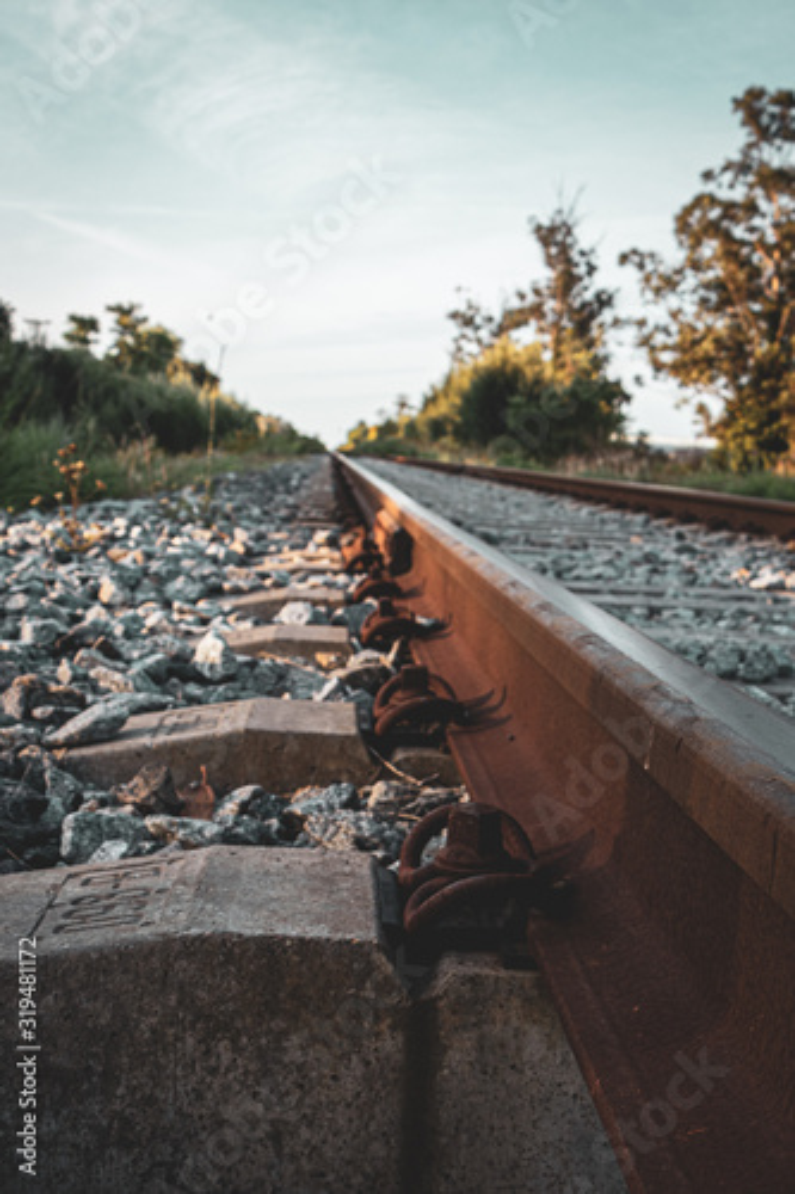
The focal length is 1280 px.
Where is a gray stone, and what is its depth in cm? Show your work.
Location: (99, 832)
Opposite edges: (60, 841), (144, 822)
Size in the image = sqrt((144 - 60)**2 + (841 - 822)**2) = 86 px
Real size ~ 7.6 cm
Depth = focal length * real size / size in the image = 1280 * 7.6 / 86 = 113.1 cm
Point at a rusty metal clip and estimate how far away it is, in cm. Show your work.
Location: (476, 865)
Opposite edges: (399, 868), (559, 865)
Size in the image = sqrt((559 - 399)**2 + (868 - 865)**2) = 160 px
Real size ~ 11.5 cm
Depth = focal length * real size / size in the image = 1280 * 11.5 / 160 = 92.0 cm
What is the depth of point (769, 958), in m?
0.733
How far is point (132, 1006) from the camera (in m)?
0.842
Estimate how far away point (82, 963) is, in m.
0.841
